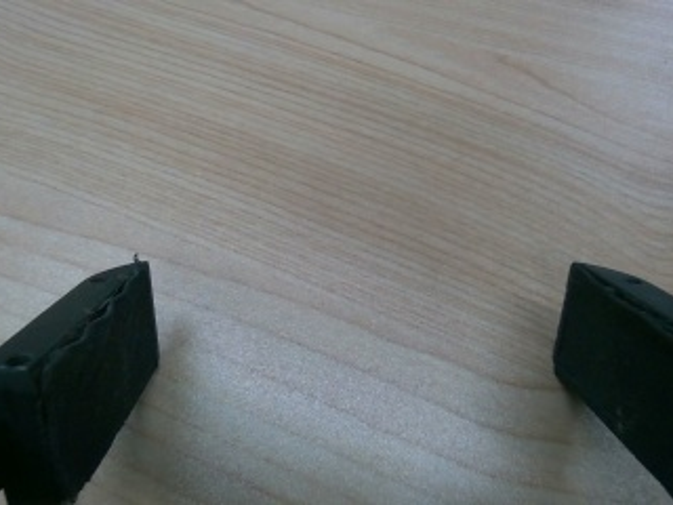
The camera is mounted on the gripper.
Estimate how far from the lens the surface at [423, 354] is. Measure in m. Round it. Return JSON. Answer: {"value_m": 0.10}
Depth check: is the surface at [123, 320] in front of the surface at [398, 177] from the camera's point of view? Return JSON. Answer: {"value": true}
Verify: the surface at [406, 461] has smaller depth from the camera than the surface at [87, 93]. Return JSON. Answer: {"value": true}
How far does the surface at [615, 160] lie from the point of view of this shot in m? Round it. Return JSON. Answer: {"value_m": 0.13}
What's the range from the camera to the surface at [520, 198] in m? Round it. Return JSON. Answer: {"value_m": 0.12}
Compute the norm of the vector from the surface at [615, 160] to the surface at [423, 354]. Measure in m. Round it. Return JSON. Answer: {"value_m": 0.08}
